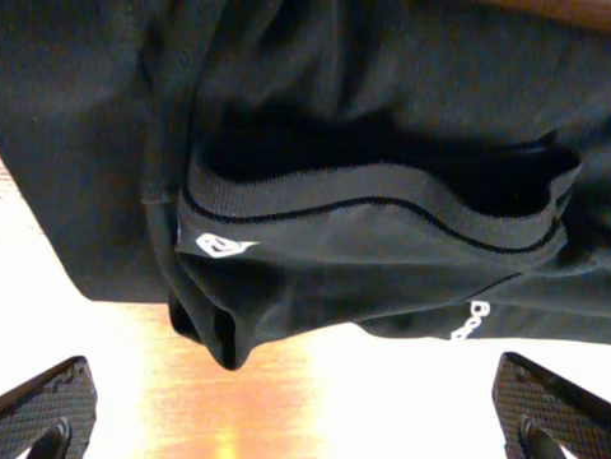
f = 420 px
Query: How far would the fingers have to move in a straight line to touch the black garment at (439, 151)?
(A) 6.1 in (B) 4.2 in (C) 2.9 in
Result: B
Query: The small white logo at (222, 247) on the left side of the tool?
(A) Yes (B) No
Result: A
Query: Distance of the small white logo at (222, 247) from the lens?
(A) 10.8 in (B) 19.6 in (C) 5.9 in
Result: C
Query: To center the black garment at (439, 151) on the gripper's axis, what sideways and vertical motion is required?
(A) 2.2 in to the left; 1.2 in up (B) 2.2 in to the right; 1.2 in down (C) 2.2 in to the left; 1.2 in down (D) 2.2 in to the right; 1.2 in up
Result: D
